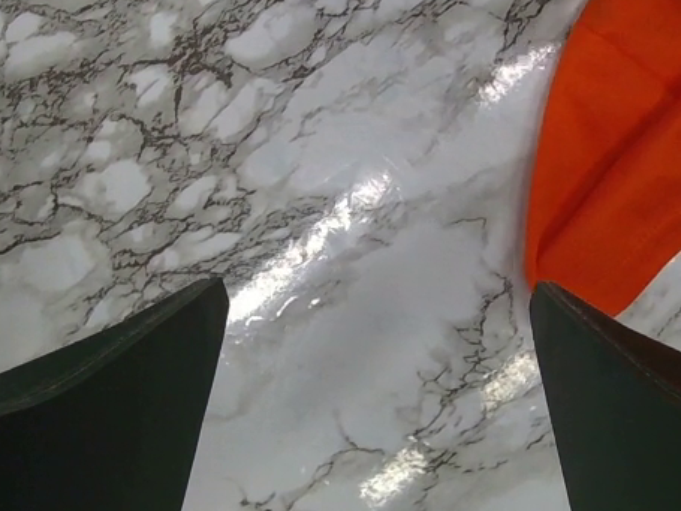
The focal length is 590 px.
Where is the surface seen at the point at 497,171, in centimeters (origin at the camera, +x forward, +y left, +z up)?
(23.8, -6.5, 3.5)

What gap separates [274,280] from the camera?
254 millimetres

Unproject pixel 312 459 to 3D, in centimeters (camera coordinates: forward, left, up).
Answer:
(25.7, 1.1, -8.6)

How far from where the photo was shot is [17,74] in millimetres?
263

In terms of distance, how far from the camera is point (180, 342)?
0.412 feet

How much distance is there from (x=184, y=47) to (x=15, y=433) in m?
0.21

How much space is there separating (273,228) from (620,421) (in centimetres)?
18.3

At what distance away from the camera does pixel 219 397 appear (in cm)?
26.0

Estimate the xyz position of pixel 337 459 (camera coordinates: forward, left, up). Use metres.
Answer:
(0.255, 0.001, -0.086)

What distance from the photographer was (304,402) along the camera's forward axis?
0.26m

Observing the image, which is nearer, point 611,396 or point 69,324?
point 611,396

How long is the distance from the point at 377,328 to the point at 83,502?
0.17 metres

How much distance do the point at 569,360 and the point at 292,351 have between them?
15.5cm

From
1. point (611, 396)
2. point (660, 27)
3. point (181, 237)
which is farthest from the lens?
point (181, 237)

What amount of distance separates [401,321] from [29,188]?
0.17 metres

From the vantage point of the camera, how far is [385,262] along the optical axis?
24.7 centimetres

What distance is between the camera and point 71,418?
8.7cm

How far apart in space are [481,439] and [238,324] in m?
0.11

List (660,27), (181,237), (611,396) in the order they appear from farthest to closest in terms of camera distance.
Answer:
(181,237) → (660,27) → (611,396)

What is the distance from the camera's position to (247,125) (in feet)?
0.82

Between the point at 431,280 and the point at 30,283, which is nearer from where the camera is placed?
the point at 431,280

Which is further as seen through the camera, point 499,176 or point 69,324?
point 69,324

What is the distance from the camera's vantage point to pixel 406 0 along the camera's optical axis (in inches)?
9.37
